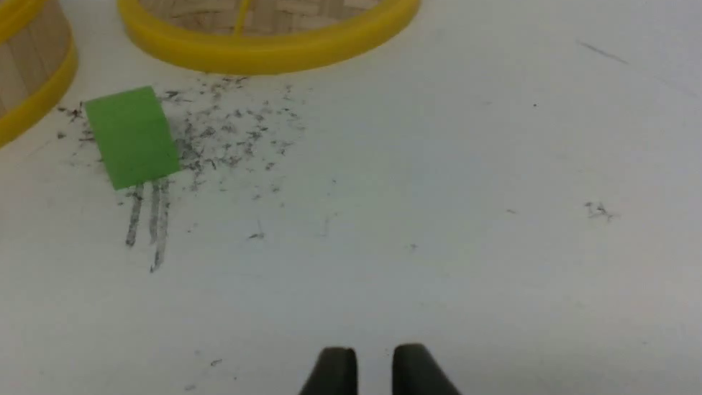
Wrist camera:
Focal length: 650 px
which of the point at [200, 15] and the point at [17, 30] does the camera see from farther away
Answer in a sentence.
The point at [200, 15] is deeper.
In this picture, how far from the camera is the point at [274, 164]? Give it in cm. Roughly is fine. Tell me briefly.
Around 33cm.
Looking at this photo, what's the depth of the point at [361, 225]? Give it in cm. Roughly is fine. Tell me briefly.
29cm, roughly.
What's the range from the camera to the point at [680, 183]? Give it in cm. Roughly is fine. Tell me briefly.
Roughly 31cm from the viewpoint.
